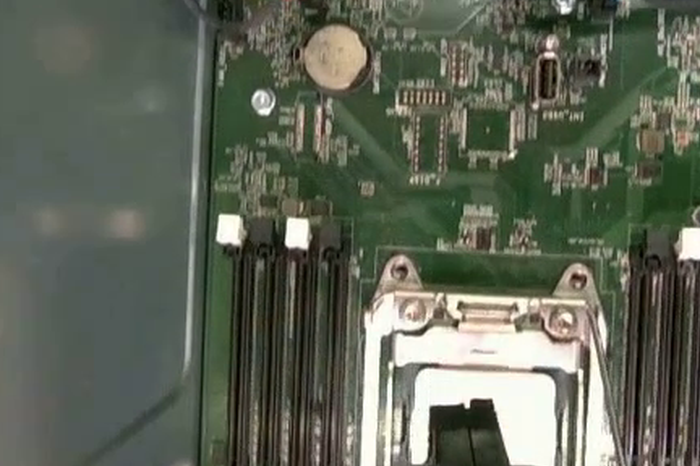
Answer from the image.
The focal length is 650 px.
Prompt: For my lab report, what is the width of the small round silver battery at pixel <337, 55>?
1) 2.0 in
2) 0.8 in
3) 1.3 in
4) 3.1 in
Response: 2

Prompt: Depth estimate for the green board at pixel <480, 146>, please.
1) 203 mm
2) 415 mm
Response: 1

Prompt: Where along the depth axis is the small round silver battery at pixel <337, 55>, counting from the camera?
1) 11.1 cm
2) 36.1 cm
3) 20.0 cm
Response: 3

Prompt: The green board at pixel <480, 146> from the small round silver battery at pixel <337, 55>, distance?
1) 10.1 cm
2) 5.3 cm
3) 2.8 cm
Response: 2

